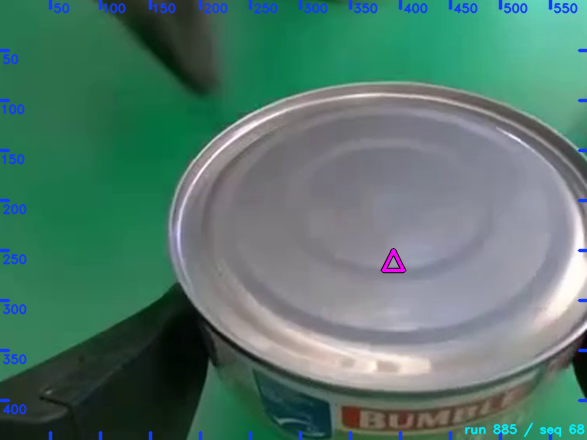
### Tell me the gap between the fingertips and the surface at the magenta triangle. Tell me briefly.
The surface at the magenta triangle is 2.4 cm away.

